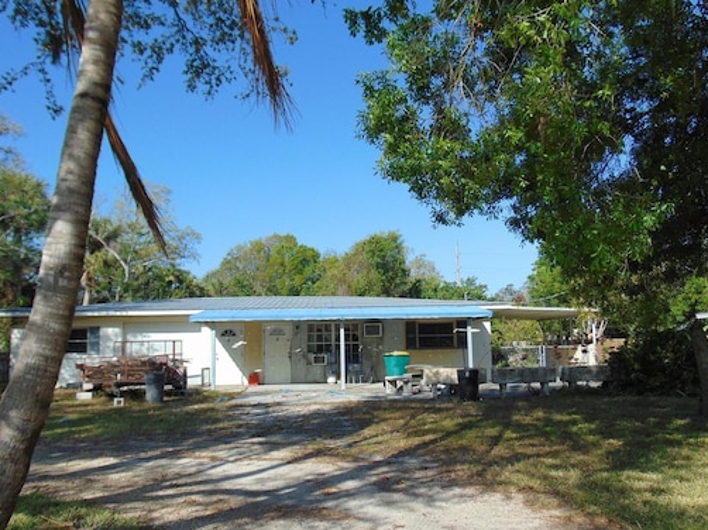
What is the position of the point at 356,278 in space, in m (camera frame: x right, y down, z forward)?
(0.13, 0.92, 42.44)

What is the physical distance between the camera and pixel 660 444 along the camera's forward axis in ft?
27.7

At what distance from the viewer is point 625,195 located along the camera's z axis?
5.93 m

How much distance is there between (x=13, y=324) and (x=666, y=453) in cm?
2089

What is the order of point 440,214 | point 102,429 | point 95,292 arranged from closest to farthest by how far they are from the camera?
point 440,214 → point 102,429 → point 95,292

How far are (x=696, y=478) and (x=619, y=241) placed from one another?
3.04 m

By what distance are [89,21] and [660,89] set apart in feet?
18.9

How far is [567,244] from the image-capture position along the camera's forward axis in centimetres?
546

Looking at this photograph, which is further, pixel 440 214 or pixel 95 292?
pixel 95 292

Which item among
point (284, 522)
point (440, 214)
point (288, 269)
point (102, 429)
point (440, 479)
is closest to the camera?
point (284, 522)

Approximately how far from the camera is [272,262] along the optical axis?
53173mm

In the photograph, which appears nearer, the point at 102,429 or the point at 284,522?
the point at 284,522

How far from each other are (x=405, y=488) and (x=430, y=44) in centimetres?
484

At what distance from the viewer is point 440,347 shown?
21461mm

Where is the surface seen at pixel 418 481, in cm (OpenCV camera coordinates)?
(70, 237, 681)

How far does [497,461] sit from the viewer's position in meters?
7.72

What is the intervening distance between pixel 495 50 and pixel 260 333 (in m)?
16.0

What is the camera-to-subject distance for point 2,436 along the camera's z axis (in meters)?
3.49

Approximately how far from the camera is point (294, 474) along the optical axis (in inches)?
285

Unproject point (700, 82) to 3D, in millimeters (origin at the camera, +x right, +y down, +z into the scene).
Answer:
(3600, -1899, 6511)

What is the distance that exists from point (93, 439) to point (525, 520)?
24.7 ft

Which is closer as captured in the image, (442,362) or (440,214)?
(440,214)

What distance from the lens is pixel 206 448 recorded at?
9043 mm
